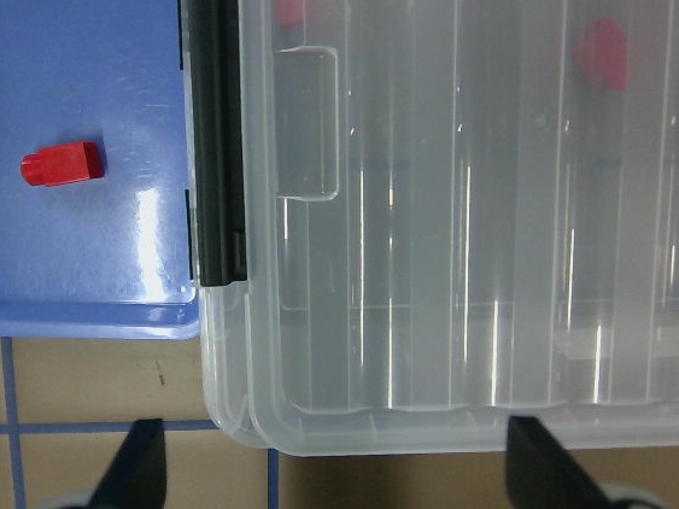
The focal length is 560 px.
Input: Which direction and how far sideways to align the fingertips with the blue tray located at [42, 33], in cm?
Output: left 22 centimetres
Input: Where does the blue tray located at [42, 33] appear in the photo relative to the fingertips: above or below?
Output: above
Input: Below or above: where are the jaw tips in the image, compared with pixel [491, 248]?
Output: below
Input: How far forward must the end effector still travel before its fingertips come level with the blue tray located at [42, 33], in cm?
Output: around 32 centimetres
